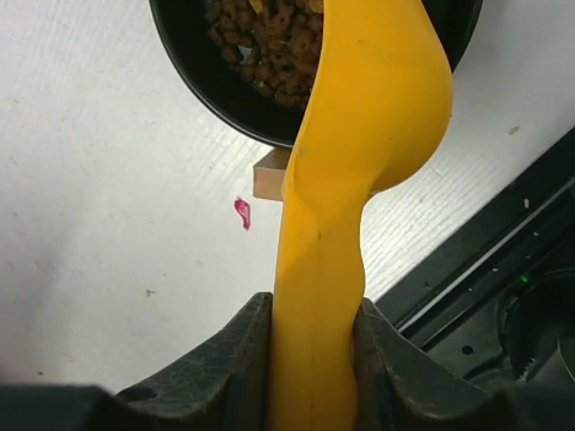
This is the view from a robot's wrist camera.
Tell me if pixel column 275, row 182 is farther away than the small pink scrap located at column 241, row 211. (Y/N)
N.
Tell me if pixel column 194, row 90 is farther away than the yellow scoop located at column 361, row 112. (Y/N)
Y.
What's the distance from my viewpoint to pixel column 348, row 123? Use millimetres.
127mm.
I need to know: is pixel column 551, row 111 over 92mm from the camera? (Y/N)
Y.
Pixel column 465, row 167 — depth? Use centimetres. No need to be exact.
24cm.
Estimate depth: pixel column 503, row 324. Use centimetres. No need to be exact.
24cm.
